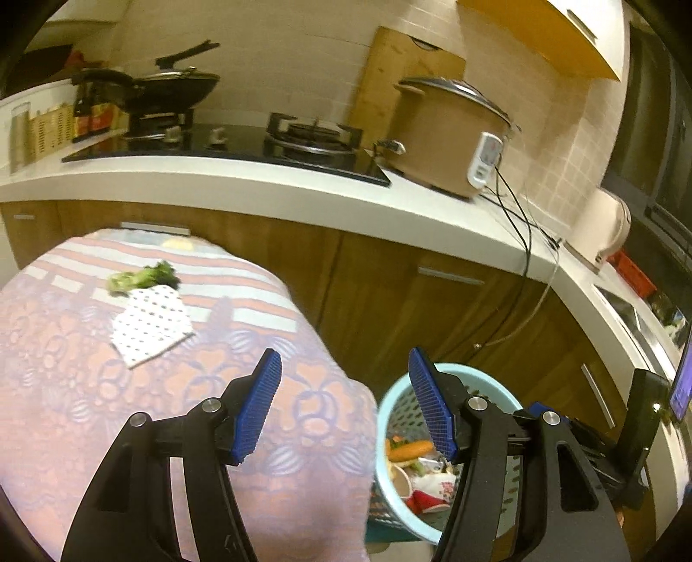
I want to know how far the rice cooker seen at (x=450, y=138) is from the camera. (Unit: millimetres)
about 433 mm
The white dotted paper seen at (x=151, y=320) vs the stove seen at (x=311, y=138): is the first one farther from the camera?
no
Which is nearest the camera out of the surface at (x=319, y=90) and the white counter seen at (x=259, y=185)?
the white counter seen at (x=259, y=185)
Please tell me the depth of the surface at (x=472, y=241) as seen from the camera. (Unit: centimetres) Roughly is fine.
about 38 cm
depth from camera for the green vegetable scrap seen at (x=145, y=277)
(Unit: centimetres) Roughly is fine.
about 24 cm
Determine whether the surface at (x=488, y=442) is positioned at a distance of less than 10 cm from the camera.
yes
